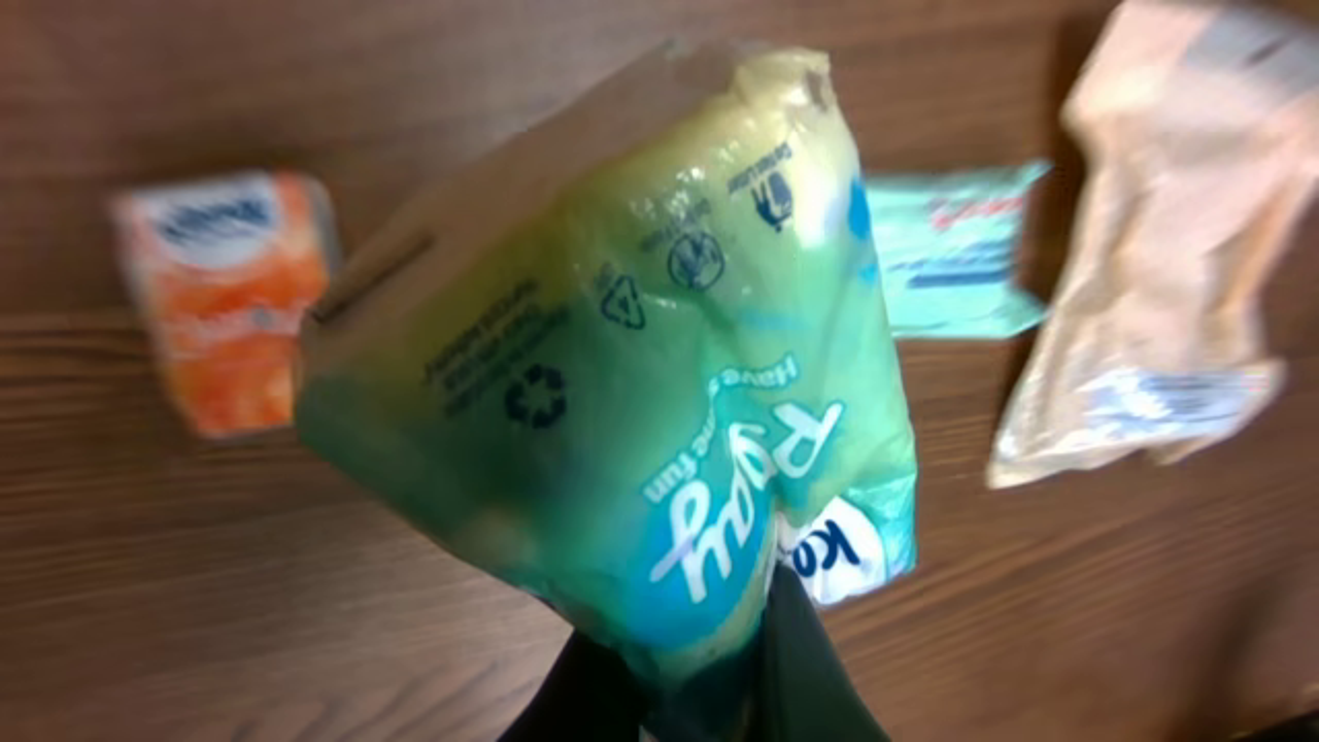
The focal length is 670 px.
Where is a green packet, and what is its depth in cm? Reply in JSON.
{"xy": [602, 380], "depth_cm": 6.0}
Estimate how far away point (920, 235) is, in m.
0.264
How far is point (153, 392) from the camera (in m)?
0.222
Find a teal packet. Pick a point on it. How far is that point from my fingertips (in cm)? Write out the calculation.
Where the fingertips would meet: at (655, 610), depth ~ 9.5 cm
Teal packet: at (944, 217), depth ~ 26.5 cm
Forward = object depth - fingertip depth = 26.5 - 9.5 = 17.0 cm
Right of the fingertips ~ 11.3 cm
Down from the fingertips ~ -9.6 cm
Distance = sqrt(forward**2 + right**2 + down**2) = sqrt(17.0**2 + 11.3**2 + (-9.6)**2) = 22.6 cm
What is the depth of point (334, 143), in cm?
21.9
